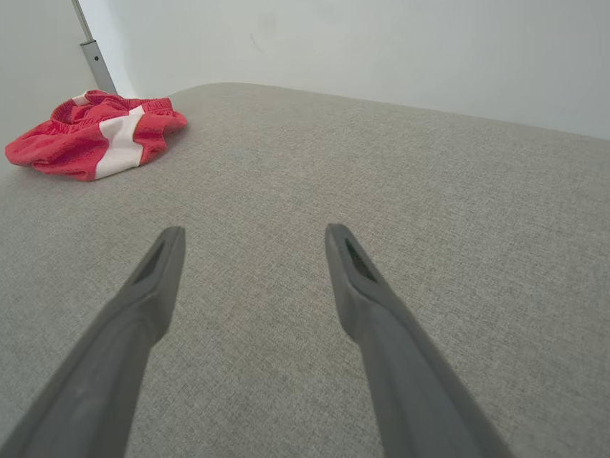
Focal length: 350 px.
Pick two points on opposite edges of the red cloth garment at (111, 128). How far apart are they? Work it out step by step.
Real size ~ 17.3 cm
Edge pixels: (10, 161), (172, 109)
Size in pixels = sqrt((172 - 10)**2 + (161 - 109)**2) = 170 px
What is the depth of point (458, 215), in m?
0.205
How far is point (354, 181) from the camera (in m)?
0.248
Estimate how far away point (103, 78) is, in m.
1.025
